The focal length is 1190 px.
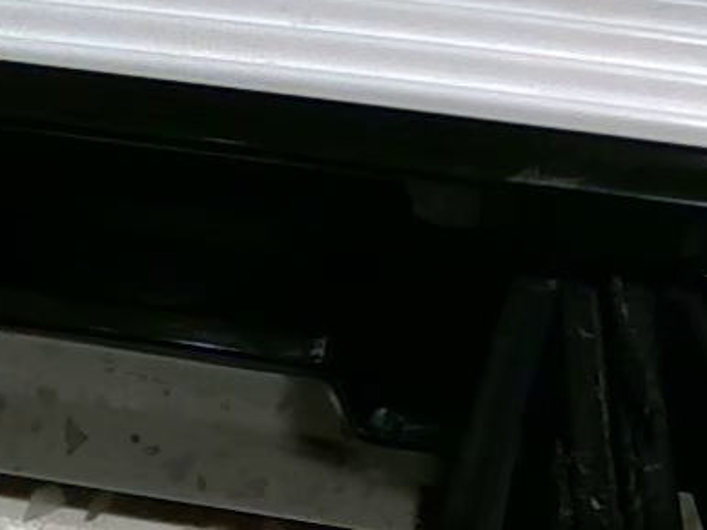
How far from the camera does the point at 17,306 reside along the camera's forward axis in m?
0.119

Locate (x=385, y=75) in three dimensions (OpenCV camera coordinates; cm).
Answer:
(0.3, -1.7, 11.0)

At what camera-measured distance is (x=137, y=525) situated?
16.0cm

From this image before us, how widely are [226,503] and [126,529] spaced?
0.020 m

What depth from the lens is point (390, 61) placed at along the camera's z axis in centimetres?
11.1

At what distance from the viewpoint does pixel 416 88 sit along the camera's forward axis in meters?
0.109

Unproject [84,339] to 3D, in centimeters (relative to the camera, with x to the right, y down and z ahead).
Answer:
(-2.5, 0.7, 11.7)

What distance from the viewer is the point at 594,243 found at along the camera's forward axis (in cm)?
10.6

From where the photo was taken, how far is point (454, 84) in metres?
0.109

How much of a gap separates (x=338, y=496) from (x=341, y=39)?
0.055 meters

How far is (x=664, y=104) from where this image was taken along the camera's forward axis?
0.105m

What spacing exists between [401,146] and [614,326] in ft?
0.080

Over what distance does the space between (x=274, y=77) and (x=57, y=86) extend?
2.0 cm

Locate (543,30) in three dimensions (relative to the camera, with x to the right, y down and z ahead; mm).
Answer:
(18, -22, 111)

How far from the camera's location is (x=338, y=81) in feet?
0.364

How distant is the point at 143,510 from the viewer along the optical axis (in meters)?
0.161
